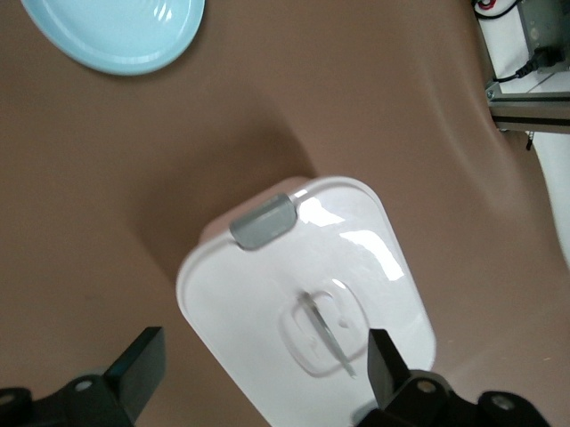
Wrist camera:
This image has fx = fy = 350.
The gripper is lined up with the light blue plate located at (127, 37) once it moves 0.17 m left and 0.24 m up.
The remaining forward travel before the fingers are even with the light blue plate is 0.24 m.
